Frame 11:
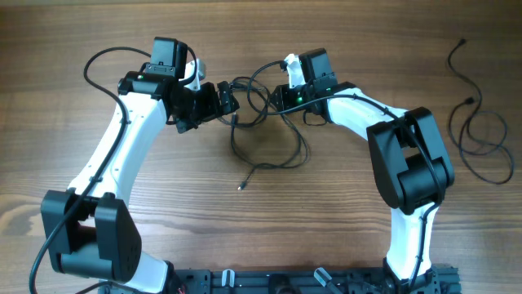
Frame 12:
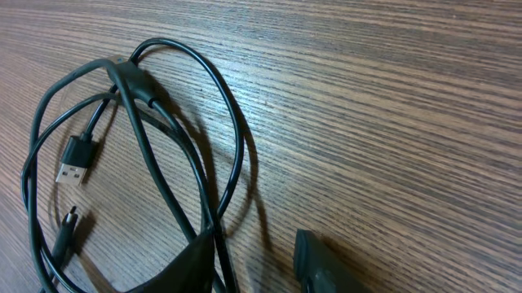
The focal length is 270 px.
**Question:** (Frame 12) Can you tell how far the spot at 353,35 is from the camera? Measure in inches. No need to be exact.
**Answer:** Its depth is about 4 in.

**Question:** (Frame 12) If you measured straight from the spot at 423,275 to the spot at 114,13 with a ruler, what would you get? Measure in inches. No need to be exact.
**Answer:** Around 8 in, point to point.

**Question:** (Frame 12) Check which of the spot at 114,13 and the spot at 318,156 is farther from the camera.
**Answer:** The farther one is the spot at 114,13.

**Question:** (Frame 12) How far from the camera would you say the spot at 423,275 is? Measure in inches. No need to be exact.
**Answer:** The spot at 423,275 sits about 3 in away.

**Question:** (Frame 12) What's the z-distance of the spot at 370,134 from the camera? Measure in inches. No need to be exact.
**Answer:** 4 in.

